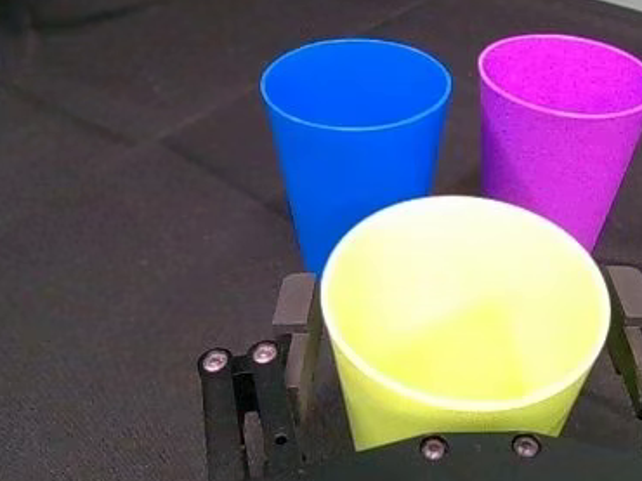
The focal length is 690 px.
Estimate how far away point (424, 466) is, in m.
0.12
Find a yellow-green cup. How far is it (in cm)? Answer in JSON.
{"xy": [455, 290], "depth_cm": 19.0}
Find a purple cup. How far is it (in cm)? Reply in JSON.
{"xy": [568, 134], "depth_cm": 21.9}
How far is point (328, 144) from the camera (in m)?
0.21
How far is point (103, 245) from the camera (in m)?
0.28
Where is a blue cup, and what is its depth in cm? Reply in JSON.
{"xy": [354, 134], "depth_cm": 20.4}
